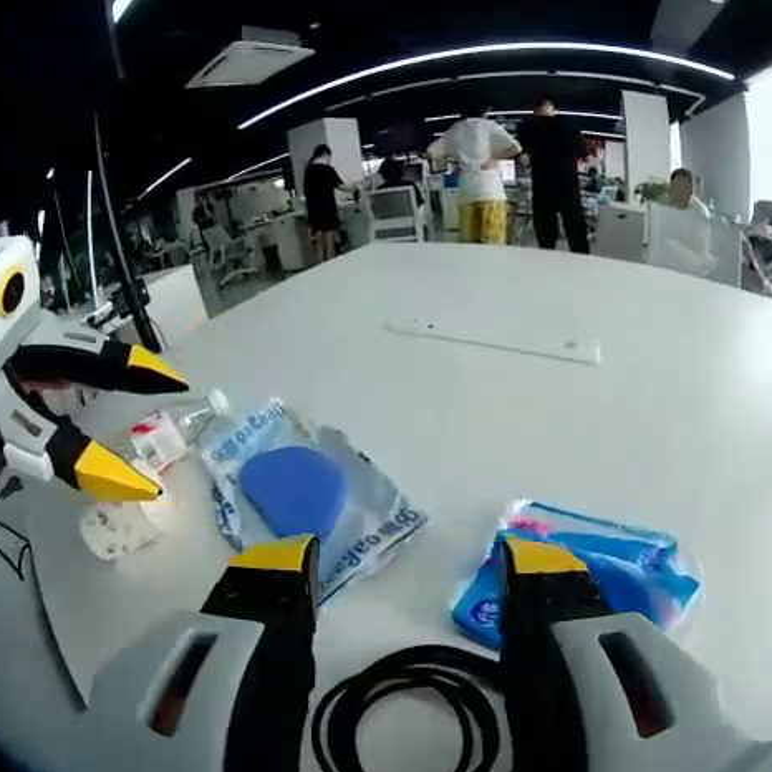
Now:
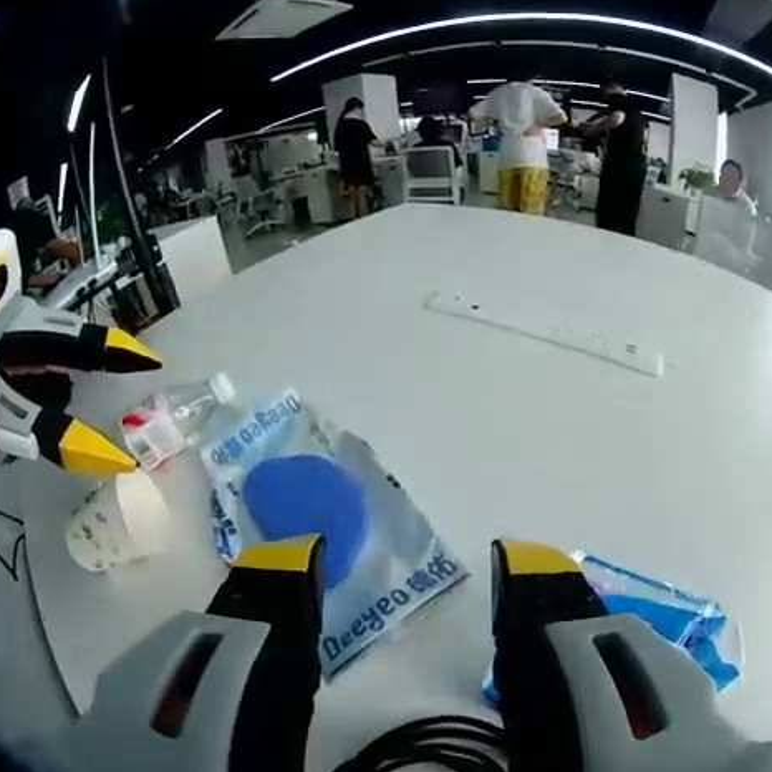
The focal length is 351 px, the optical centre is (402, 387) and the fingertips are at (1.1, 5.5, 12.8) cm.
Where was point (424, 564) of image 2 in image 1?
[392, 515]
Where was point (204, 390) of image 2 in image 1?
[203, 404]
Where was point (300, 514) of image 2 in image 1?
[289, 494]
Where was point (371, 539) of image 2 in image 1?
[348, 502]
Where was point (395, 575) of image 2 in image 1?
[368, 526]
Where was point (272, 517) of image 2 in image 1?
[266, 498]
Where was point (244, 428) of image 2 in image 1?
[239, 431]
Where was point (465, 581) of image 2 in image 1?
[426, 524]
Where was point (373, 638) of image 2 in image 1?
[352, 573]
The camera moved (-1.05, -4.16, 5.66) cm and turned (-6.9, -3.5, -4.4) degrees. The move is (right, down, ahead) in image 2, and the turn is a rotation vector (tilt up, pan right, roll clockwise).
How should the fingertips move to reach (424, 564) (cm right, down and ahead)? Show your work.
Same point in image 1: (392, 515)
Lens distortion: too large to triangulate
Depth ≈ 18.1 cm
Right of the camera ≈ 1.3 cm
Down from the camera ≈ 10.0 cm
Offset = (right, down, depth) - fingertips = (1.3, 10.0, 18.1) - (1.1, 5.5, 12.8) = (0.2, 4.5, 5.3) cm
If I closed now, would that point be between the fingertips? no
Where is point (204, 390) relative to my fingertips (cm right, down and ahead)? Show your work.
Same point in image 1: (203, 404)
Lens distortion: large, but it mostly cancels out here
With the camera's turn undone = (203, 404) rotated by (6.9, 3.5, 4.4) degrees = (231, 348)
Shift in y = 348 - 390 = -42 px
Pixels from centre = 348 - 387 = -39 px
Depth = (focal length * move down - pixels from centre * move ahead) / shift = (351 * (-4.16) - (-39) * 5.66) / (-42) = (-1460.16 - (-220.74)) / (-42) = -1239.42 / (-42) = 29.5 cm
Right of the camera ≈ -18.8 cm
Down from the camera ≈ 0.2 cm
Offset = (right, down, depth) - fingertips = (-18.8, 0.2, 29.5) - (1.1, 5.5, 12.8) = (-19.9, -5.3, 16.7) cm
If I closed now, would that point be between the fingertips? no
